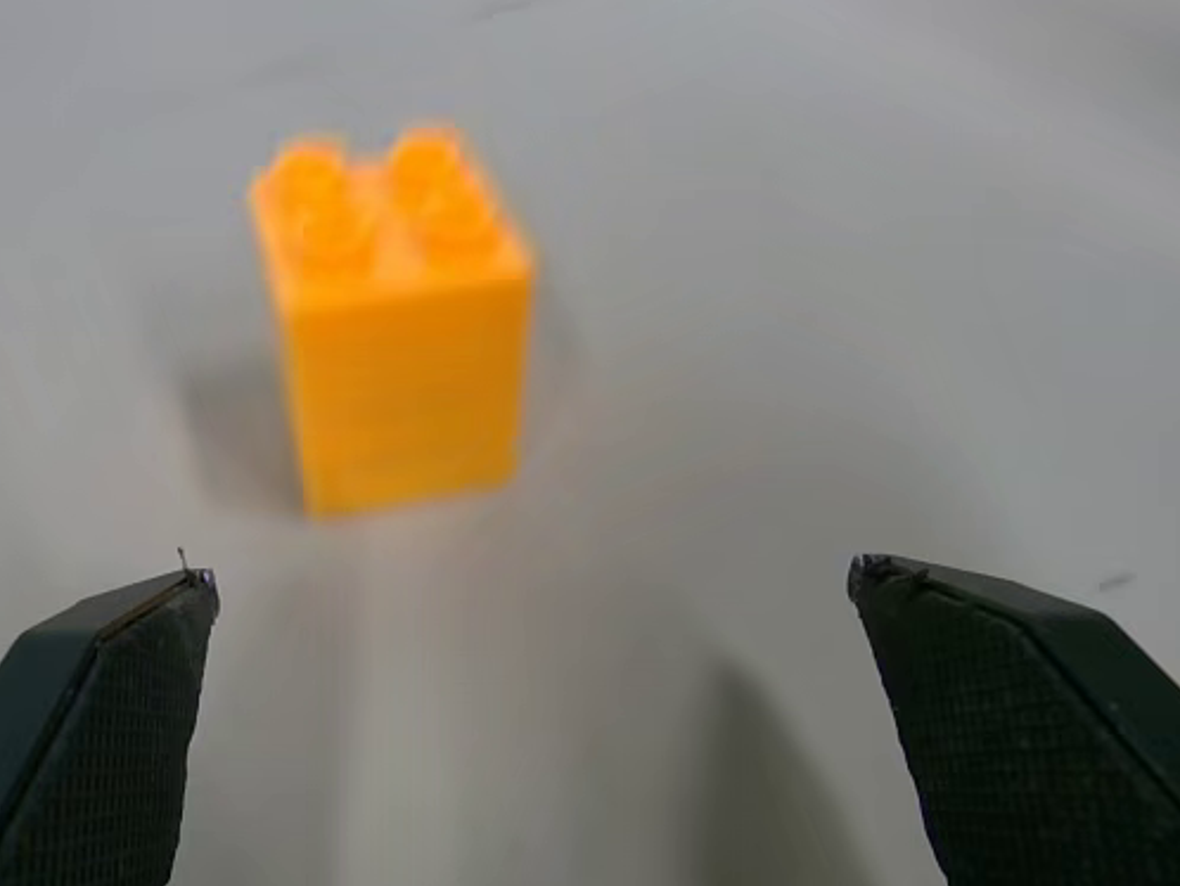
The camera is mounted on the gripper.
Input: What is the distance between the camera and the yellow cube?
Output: Approx. 11 cm
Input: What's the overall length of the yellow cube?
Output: Approx. 5 cm
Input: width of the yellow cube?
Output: Approx. 3 cm
